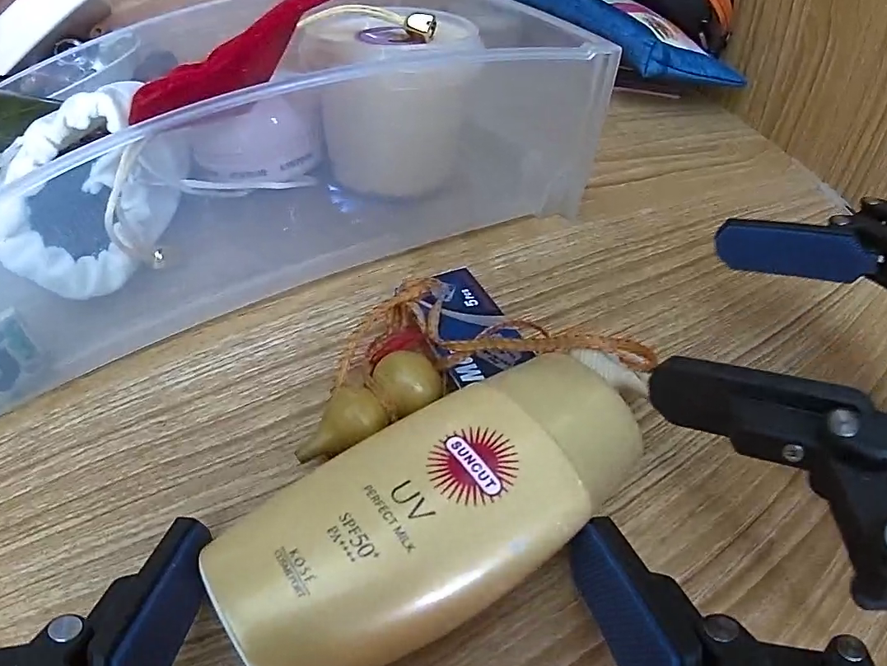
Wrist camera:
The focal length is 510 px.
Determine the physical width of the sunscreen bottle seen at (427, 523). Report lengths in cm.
4
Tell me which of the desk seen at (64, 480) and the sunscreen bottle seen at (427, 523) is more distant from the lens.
desk
